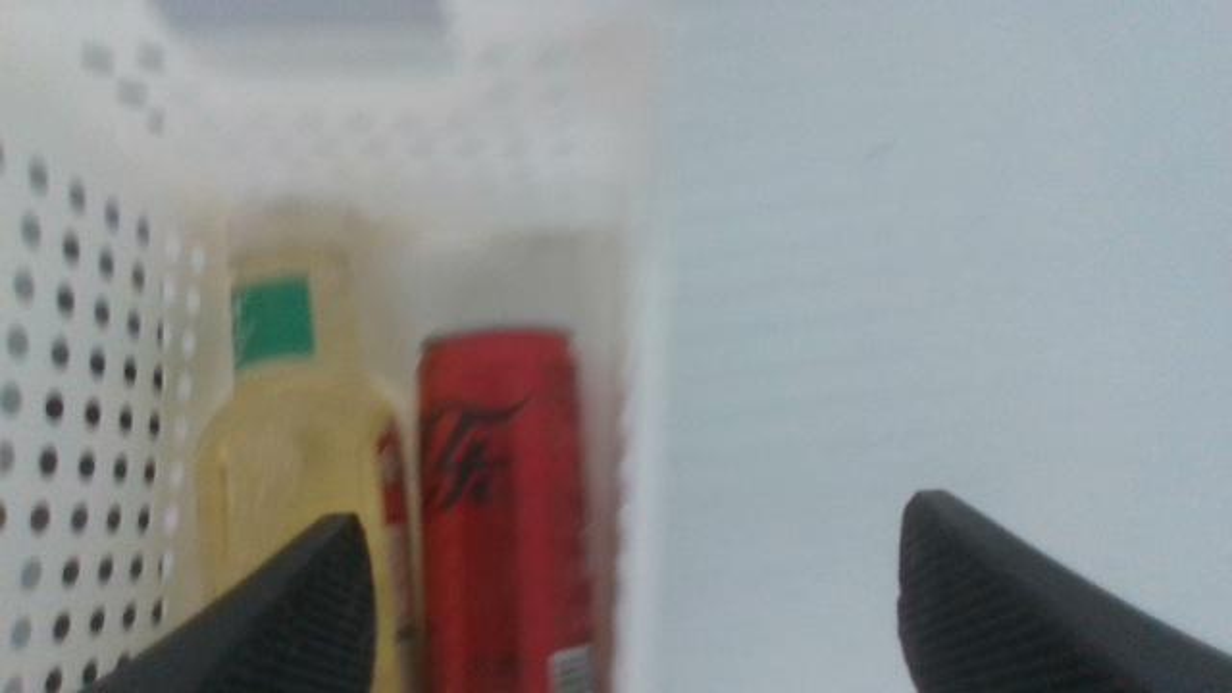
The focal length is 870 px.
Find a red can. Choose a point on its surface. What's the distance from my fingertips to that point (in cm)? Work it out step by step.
Where the fingertips would meet: at (644, 573), depth ≈ 11.9 cm
Red can: at (507, 580), depth ≈ 24.7 cm
Ahead = object depth − fingertip depth = 24.7 − 11.9 = 12.8 cm
Right of the fingertips ≈ -3.5 cm
Down from the fingertips ≈ 3.5 cm
Total distance = √(ahead² + right² + down²) = √(12.8² + (-3.5)² + 3.5²) = 13.7 cm
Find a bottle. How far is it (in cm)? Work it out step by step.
Pixel: (301, 449)
Edges: (196, 474), (404, 463)
Size in pixels = √((404 − 196)² + (474 − 463)²) = 208 px
Physical size ≈ 5.7 cm
Distance = focal length × physical size ÷ size in pixels = 870 × 5.7 ÷ 208 = 23.8 cm
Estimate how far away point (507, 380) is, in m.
0.26
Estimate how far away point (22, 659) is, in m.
0.23
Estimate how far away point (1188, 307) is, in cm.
33.5
